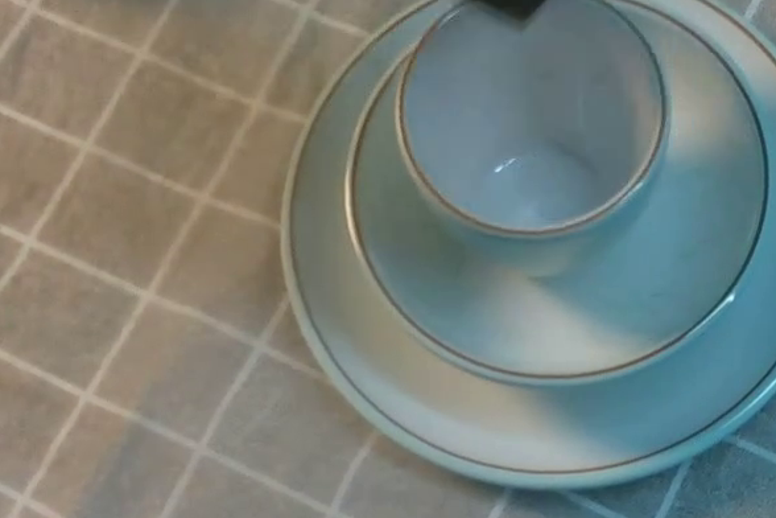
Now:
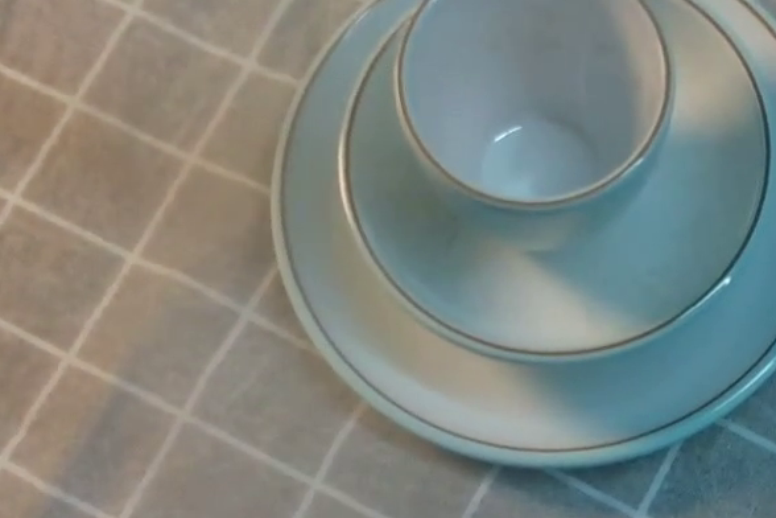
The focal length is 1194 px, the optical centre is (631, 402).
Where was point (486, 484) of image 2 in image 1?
[499, 507]
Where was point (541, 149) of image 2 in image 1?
[543, 179]
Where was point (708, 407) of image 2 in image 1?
[716, 424]
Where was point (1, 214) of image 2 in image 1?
[18, 257]
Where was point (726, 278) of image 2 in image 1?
[729, 296]
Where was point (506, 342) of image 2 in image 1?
[514, 367]
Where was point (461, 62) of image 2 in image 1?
[462, 94]
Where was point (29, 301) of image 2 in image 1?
[47, 342]
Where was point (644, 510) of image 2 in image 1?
out of view
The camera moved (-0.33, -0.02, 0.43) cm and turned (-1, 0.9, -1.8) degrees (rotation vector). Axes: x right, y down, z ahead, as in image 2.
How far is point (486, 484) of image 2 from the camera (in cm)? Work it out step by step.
Match in image 1: (499, 507)
Lens distortion: small
Without the rotation = (499, 507) rotated by (1, -0.9, 1.8) degrees = (477, 482)
Parallax in x = 477 - 486 = -9 px, too small to triangulate
Depth by eye ≈ 38.5 cm
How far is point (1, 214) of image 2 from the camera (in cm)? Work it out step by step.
Match in image 1: (18, 257)
Lens distortion: small
Without the rotation = (18, 257) rotated by (1, -0.9, 1.8) degrees = (-2, 215)
Parallax in x = -2 - 1 = -3 px, too small to triangulate
Depth by eye ≈ 41.2 cm
